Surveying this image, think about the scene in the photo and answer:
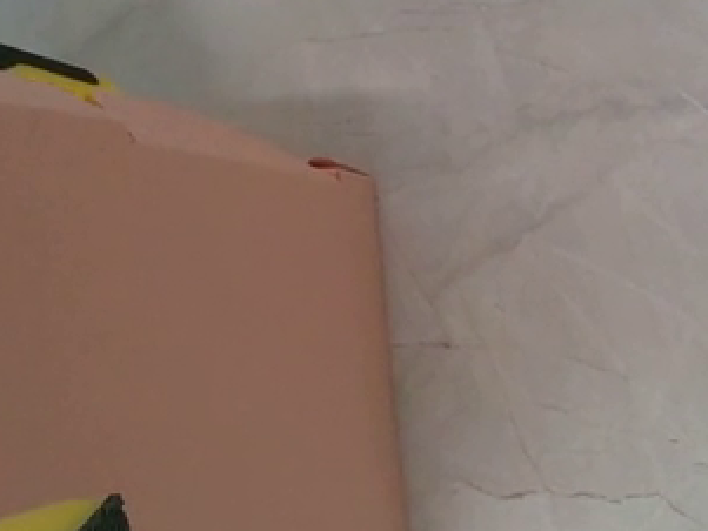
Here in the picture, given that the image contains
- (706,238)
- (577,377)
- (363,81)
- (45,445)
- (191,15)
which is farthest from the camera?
(191,15)

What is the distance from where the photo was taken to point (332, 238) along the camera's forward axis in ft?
0.961

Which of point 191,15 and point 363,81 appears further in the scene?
point 191,15

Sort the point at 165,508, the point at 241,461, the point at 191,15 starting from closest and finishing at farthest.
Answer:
the point at 165,508 → the point at 241,461 → the point at 191,15

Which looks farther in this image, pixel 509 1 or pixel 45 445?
pixel 509 1

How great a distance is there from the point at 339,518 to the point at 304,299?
0.065m

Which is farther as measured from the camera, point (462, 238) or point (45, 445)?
point (462, 238)

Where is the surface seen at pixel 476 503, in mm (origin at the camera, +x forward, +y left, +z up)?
(313, -41, -79)

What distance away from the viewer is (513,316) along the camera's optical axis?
306mm

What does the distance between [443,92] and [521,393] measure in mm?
106

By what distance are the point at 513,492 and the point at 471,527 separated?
0.066 feet

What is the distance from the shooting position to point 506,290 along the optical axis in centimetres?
30.7

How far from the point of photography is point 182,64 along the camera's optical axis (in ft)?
1.233

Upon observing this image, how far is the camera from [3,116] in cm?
17.7

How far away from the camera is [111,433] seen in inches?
7.66

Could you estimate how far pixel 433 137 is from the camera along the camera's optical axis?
32.0 cm

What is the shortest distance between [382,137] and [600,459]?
13.3 cm

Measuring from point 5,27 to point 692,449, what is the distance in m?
0.344

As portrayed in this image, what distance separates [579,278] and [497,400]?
5.0cm

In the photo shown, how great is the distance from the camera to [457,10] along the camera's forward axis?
0.315 metres

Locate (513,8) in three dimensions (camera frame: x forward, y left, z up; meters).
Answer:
(0.305, -0.054, 0.087)

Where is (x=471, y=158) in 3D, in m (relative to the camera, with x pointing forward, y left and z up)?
(0.313, -0.041, 0.037)

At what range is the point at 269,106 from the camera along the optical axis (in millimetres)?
354
